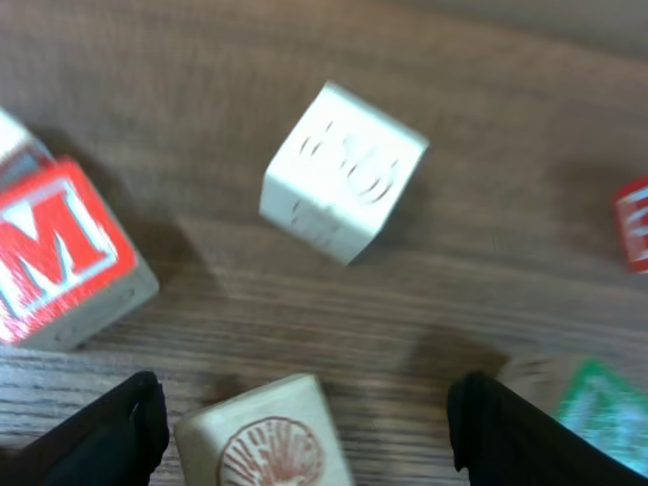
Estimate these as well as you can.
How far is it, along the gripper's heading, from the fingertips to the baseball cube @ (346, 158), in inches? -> About 1.5 inches, forward only.
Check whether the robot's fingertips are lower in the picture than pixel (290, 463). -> No.
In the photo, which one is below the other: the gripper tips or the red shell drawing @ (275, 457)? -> In the photo, the red shell drawing @ (275, 457) is below the gripper tips.
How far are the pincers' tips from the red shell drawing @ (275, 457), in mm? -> The gap is 14 millimetres.
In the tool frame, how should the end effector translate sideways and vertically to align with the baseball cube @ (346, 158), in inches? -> It's 0.4 inches right and 1.6 inches up.
